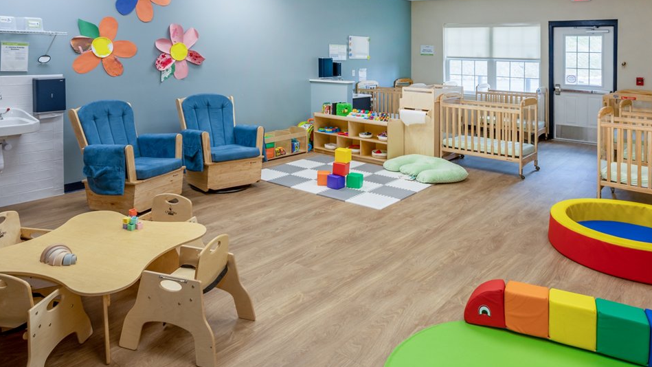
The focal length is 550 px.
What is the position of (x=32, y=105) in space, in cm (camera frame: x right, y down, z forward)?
(-265, -70, 498)

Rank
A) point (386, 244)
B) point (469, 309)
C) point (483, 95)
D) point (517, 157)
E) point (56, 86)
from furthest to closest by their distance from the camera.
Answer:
point (483, 95) > point (517, 157) > point (56, 86) > point (386, 244) > point (469, 309)

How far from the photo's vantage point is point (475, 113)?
7926mm

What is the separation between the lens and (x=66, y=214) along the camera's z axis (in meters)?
4.71

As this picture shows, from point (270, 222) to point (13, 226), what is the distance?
1957 millimetres

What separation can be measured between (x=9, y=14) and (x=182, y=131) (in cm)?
175

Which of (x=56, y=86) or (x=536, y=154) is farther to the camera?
(x=536, y=154)

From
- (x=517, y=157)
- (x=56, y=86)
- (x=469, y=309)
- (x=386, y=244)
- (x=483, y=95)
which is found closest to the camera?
(x=469, y=309)

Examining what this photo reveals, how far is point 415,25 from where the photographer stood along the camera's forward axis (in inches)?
393

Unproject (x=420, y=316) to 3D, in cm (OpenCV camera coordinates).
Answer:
(49, 70, 291)

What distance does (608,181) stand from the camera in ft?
15.7

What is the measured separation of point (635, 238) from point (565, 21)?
18.7 feet

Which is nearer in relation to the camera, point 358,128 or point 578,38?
point 358,128

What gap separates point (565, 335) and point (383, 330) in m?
0.83

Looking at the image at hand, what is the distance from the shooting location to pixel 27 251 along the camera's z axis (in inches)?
107

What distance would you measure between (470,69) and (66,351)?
27.6 feet

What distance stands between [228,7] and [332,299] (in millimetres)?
4567

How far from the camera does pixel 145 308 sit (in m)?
2.51

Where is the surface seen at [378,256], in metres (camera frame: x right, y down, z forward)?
(0.36, 0.50, 3.77)

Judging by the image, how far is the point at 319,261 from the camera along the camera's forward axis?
12.1ft

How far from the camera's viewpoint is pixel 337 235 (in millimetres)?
4199

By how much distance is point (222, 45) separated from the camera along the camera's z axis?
21.5 ft

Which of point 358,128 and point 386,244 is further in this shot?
point 358,128
